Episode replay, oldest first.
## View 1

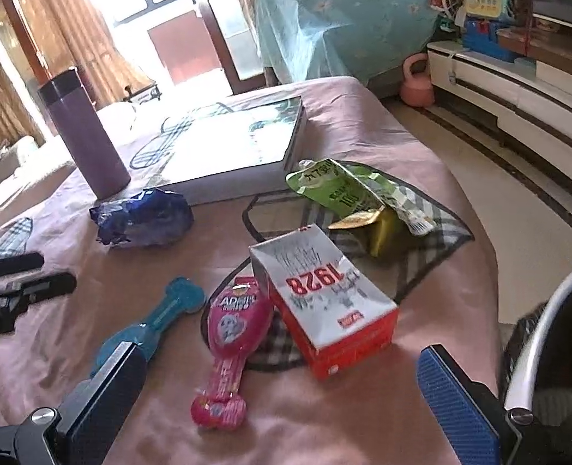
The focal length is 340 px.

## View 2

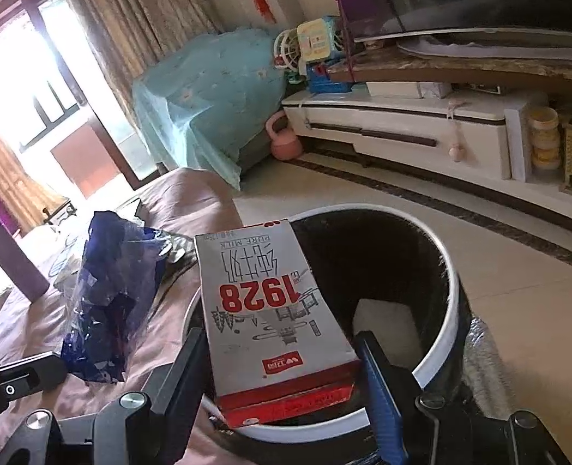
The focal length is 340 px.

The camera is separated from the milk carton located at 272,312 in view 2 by 0.12 metres.
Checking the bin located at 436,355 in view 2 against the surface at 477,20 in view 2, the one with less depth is the bin located at 436,355 in view 2.
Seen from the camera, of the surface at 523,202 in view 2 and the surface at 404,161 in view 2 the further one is the surface at 404,161 in view 2.
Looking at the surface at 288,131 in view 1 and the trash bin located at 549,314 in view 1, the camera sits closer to the trash bin located at 549,314 in view 1.
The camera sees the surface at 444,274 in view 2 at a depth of 0.20 metres.
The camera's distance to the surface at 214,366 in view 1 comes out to 0.19 metres.
